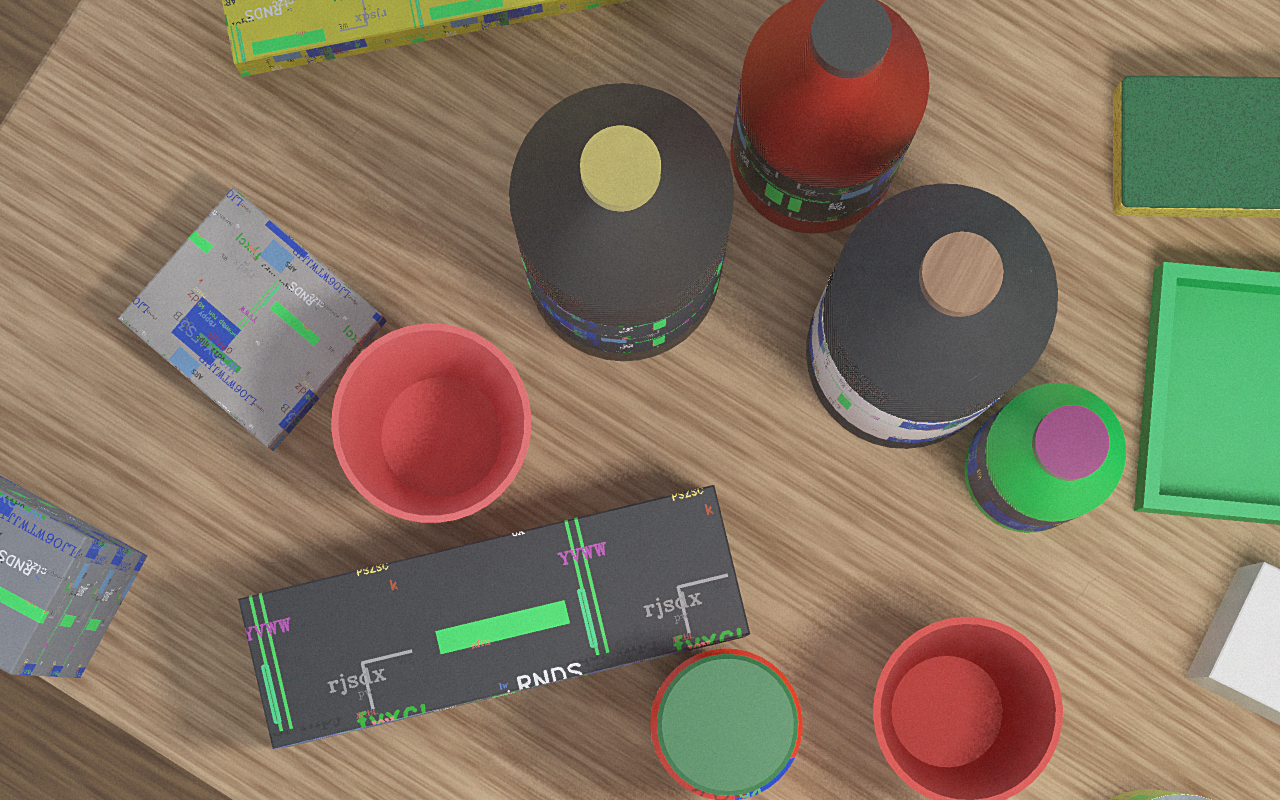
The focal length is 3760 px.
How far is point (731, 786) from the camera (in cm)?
153.9
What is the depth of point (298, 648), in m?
1.616
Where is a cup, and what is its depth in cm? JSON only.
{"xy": [968, 710], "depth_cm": 167.8}
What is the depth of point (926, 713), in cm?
167.8
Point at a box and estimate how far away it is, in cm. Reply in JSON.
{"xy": [253, 319], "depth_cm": 166.9}
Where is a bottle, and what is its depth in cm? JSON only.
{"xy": [622, 219], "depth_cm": 141.4}
